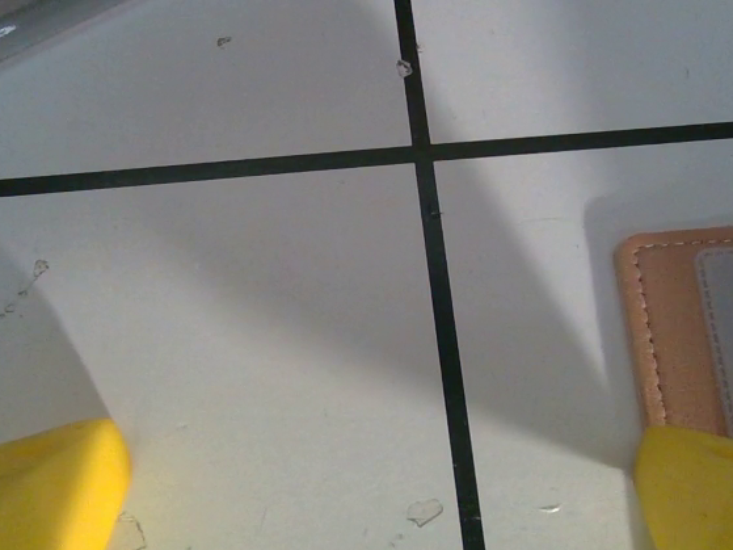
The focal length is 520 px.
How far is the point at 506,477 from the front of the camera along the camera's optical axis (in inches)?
3.77

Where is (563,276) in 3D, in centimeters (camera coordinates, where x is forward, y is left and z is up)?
(10.4, -4.0, 0.0)

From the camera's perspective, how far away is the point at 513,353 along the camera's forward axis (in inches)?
3.96

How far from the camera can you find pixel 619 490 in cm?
9.5

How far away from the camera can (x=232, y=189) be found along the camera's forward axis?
0.11 m

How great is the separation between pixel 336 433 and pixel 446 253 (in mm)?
41

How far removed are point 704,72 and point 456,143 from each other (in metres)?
0.06

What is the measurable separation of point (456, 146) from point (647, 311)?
51mm

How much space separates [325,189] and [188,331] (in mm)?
39

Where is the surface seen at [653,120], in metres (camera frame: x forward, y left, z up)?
(0.112, -0.063, 0.034)

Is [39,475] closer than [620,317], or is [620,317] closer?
[39,475]

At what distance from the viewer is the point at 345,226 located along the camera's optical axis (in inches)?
4.17

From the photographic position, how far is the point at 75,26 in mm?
115

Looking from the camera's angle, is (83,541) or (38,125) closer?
(83,541)

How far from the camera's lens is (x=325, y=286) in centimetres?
10.3

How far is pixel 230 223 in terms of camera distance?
10.6 centimetres

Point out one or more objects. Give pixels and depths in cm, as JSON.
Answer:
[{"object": "counter", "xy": [217, 311], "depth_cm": 10.2}]
